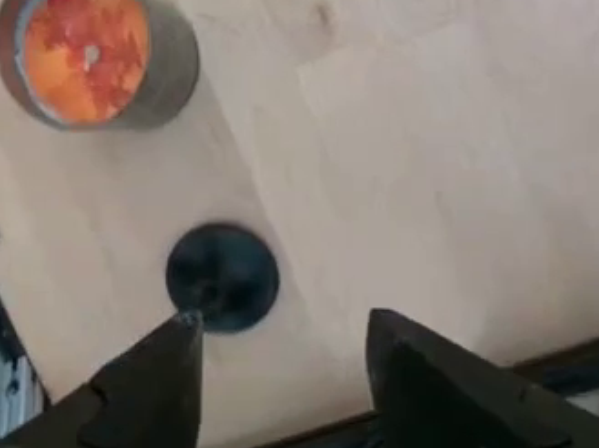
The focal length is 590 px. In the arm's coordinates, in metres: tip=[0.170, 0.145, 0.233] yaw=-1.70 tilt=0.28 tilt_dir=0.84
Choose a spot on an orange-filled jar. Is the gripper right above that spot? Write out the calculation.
Orange-filled jar: at (95, 42)
Spot straight below the gripper: (343, 180)
Gap right in the image ≈ -0.111 m
Gap up in the image ≈ 0.070 m
Image right, in the arm's axes = (cos(yaw), sin(yaw)) = (cos(-1.70), sin(-1.70)) = (-0.129, -0.992)
Image up, in the arm's axes = (-sin(yaw), cos(yaw)) = (0.992, -0.129)
Move = gap right · image right + gap up · image up = -0.111 · (-0.129, -0.992) + 0.070 · (0.992, -0.129) = (0.084, 0.101) m
Goal = tip + move = (0.170, 0.145) + (0.084, 0.101) = (0.254, 0.246) m
Length of the move = √(0.084² + 0.101²) = 0.131 m
Lined up (within 0.02 m)? 0.131 ≥ 0.02, so no
